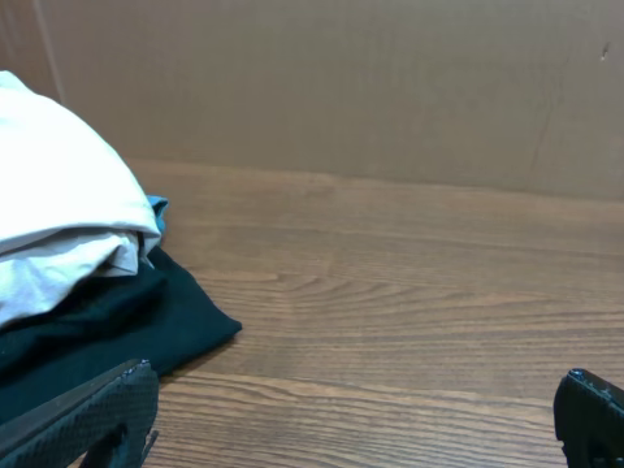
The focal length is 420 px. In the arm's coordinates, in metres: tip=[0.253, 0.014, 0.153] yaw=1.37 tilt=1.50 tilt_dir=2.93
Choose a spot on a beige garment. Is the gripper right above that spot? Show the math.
Beige garment: at (21, 222)
Going straight down, the gripper lands: below the image
Error right in the image ≈ -0.183 m
Error up in the image ≈ 0.136 m
Image right, in the arm's axes = (cos(yaw), sin(yaw)) = (cos(1.37), sin(1.37)) = (0.199, 0.980)
Image up, in the arm's axes = (-sin(yaw), cos(yaw)) = (-0.980, 0.199)
Move = error right · image right + error up · image up = -0.183 · (0.199, 0.980) + 0.136 · (-0.980, 0.199) = (-0.170, -0.152) m
Goal = tip + move = (0.253, 0.014) + (-0.170, -0.152) = (0.083, -0.138) m
Length of the move = √((-0.170)² + (-0.152)²) = 0.228 m
Lined up (within 0.02 m)? 0.228 ≥ 0.02, so no
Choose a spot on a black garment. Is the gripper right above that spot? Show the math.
Black garment: at (98, 330)
Going straight down, the gripper lands: below the image
Error right in the image ≈ -0.154 m
Error up in the image ≈ 0.131 m
Image right, in the arm's axes = (cos(yaw), sin(yaw)) = (cos(1.37), sin(1.37)) = (0.199, 0.980)
Image up, in the arm's axes = (-sin(yaw), cos(yaw)) = (-0.980, 0.199)
Move = error right · image right + error up · image up = -0.154 · (0.199, 0.980) + 0.131 · (-0.980, 0.199) = (-0.159, -0.125) m
Goal = tip + move = (0.253, 0.014) + (-0.159, -0.125) = (0.094, -0.111) m
Length of the move = √((-0.159)² + (-0.125)²) = 0.202 m
Lined up (within 0.02 m)? 0.202 ≥ 0.02, so no
